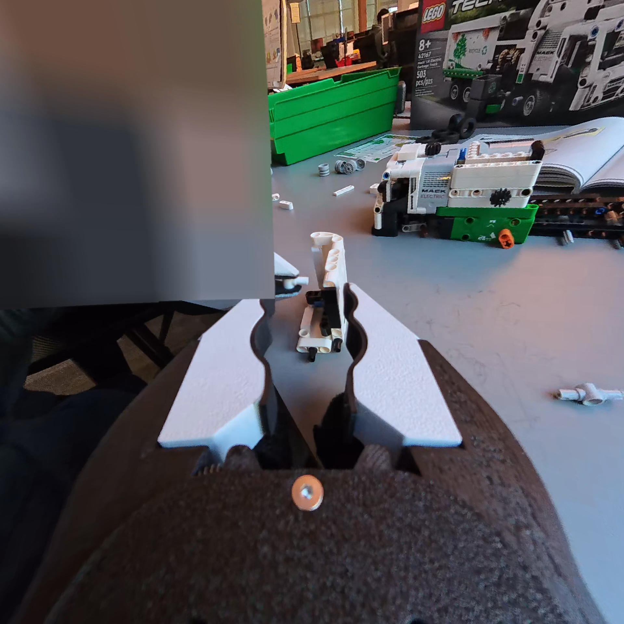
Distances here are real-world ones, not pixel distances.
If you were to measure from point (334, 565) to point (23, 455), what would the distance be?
23.3cm

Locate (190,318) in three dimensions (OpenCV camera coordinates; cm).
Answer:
(-65.2, 3.2, 140.9)

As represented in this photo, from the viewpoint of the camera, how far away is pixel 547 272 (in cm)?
19.5

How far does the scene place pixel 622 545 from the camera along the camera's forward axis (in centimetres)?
9.4

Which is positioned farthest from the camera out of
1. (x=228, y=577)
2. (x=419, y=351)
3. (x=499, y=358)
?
(x=499, y=358)

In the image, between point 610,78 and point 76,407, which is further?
point 610,78

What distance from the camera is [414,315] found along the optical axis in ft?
0.619

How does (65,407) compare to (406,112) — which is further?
(406,112)

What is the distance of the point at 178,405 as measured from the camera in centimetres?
7.1

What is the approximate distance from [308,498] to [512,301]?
19.5cm

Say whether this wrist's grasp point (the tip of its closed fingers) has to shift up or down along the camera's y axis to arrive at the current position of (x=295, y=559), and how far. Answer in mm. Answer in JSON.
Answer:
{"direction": "down", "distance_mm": 54}

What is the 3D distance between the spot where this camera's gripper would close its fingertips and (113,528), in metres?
0.123

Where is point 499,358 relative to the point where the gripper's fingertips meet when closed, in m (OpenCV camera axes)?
(0.111, 0.042, 0.001)

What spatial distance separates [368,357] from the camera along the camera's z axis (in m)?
0.086

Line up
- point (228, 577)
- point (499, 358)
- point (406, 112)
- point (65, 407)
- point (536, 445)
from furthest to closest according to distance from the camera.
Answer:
1. point (406, 112)
2. point (65, 407)
3. point (499, 358)
4. point (536, 445)
5. point (228, 577)

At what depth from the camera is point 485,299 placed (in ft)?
0.615

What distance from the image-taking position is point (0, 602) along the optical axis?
0.126 metres

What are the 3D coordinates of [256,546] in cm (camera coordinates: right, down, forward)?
(-0.9, 3.9, 4.3)

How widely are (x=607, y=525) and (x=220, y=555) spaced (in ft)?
0.469

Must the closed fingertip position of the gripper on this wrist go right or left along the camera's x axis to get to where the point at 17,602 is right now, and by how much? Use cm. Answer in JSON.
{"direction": "left", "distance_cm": 14.4}

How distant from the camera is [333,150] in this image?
0.554m

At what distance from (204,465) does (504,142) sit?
12.51 inches

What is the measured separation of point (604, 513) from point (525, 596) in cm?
10.8

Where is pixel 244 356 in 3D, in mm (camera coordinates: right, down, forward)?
(-22, 15, 86)

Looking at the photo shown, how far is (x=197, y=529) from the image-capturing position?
45 millimetres

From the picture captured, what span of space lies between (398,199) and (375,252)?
5.9 cm

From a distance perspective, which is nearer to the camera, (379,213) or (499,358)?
(499,358)
